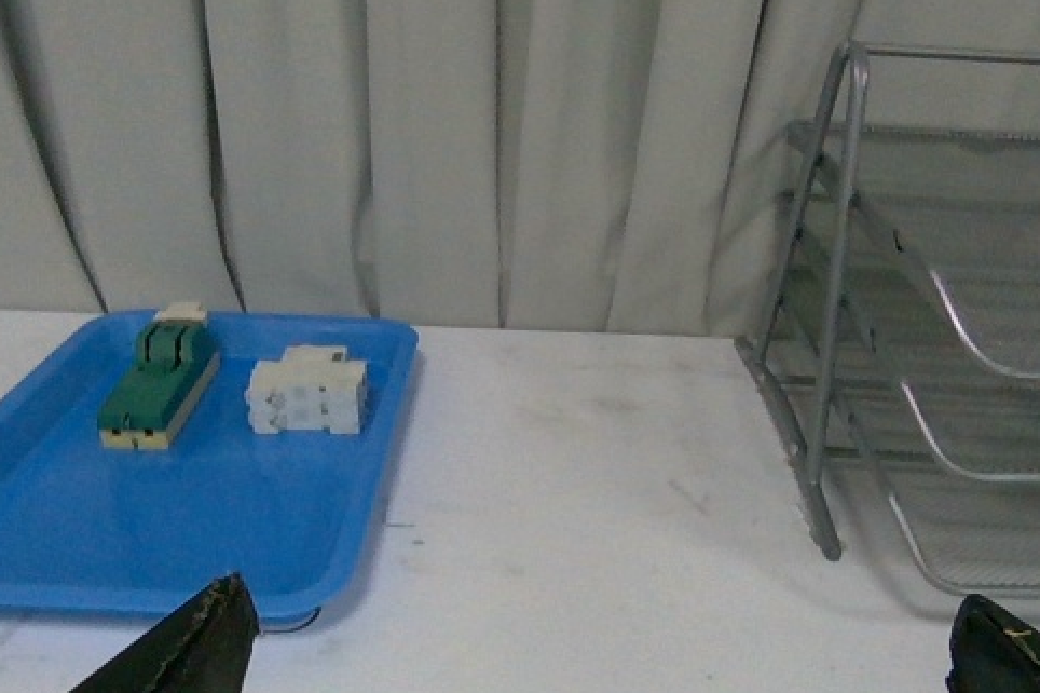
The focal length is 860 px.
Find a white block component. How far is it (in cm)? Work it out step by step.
Position in the image: (309, 396)
Opposite edges: (247, 390), (365, 390)
Span in the image = 365 − 247 = 118 px
Actual span ≈ 8.0 cm
Distance from the camera = focal length × actual span / span in the image = 860 × 8.0 / 118 = 58.3 cm
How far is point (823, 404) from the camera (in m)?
0.51
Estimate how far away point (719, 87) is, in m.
0.61
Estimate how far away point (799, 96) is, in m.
0.61
